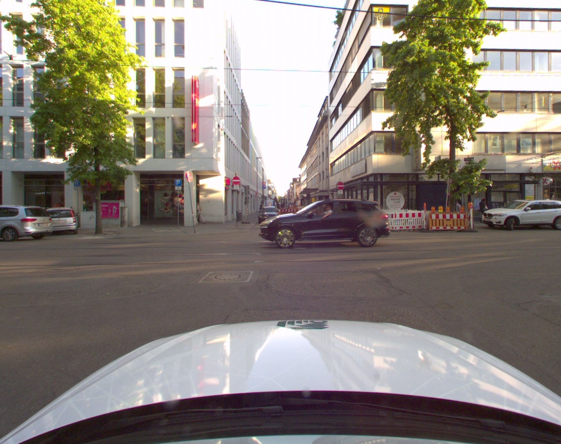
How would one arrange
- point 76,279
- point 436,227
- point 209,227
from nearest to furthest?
point 76,279 → point 436,227 → point 209,227

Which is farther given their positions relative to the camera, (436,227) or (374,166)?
(374,166)

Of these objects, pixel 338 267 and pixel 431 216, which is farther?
pixel 431 216

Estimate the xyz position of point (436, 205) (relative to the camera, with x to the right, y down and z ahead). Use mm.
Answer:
(11772, -1252, 22492)

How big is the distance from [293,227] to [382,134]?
1483 centimetres

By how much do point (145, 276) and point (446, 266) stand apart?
22.5 ft

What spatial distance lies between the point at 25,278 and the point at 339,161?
32.1 meters

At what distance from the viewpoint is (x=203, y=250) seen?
1067cm

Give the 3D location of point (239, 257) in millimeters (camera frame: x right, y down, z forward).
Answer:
(-1129, 1002, 9046)

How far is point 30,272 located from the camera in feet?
25.1

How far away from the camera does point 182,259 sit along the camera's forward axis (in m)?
9.08

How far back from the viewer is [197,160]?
70.7ft

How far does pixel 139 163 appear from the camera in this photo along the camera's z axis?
21.5 m

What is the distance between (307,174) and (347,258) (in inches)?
2802

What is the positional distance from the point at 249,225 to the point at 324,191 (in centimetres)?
2071

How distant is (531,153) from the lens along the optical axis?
71.0 ft

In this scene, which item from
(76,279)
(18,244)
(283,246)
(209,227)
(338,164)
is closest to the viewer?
(76,279)

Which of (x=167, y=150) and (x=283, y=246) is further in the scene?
(x=167, y=150)

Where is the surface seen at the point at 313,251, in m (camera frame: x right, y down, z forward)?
(1.11, 0.94, 10.06)

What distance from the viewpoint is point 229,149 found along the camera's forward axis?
2861 cm

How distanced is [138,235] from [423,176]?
1880 cm

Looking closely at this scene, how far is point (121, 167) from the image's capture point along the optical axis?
17937 mm

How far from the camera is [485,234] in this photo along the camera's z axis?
14208mm
